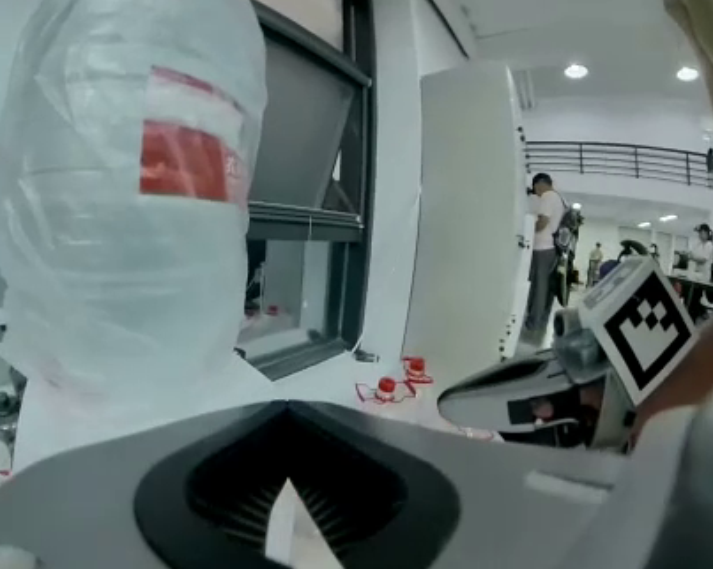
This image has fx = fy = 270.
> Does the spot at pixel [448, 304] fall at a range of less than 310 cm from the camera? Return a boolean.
true
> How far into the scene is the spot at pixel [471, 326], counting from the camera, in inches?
47.3 in.
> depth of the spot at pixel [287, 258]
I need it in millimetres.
The camera is 1762 mm from the spot at pixel [287, 258].
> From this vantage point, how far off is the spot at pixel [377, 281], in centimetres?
Estimated at 146.4 cm.
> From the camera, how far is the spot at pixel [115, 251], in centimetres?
I'd say 13.8 cm.
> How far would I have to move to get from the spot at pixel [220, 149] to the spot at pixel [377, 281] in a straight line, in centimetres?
Around 129.5 cm.
